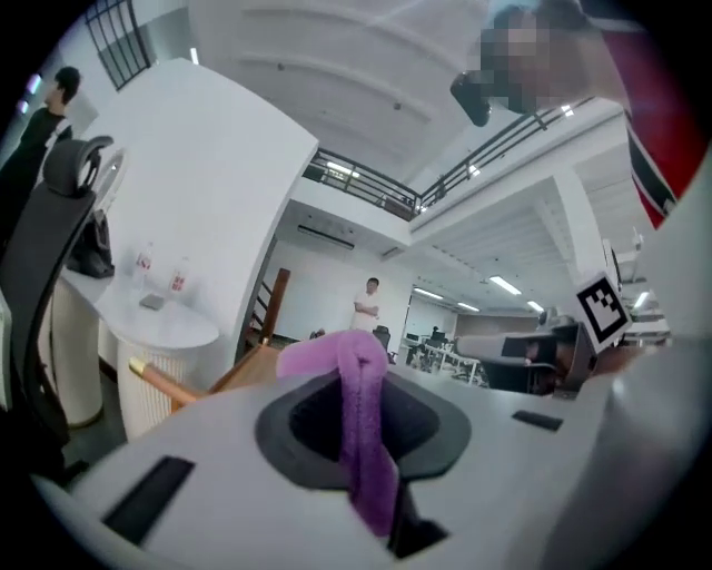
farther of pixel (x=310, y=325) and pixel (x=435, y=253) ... pixel (x=310, y=325)
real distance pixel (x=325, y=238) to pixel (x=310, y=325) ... 1.79 m
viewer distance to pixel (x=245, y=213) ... 0.76 m
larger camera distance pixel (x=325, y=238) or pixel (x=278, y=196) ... pixel (x=325, y=238)
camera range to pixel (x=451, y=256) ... 3.07 m
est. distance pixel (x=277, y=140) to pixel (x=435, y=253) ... 2.93 m
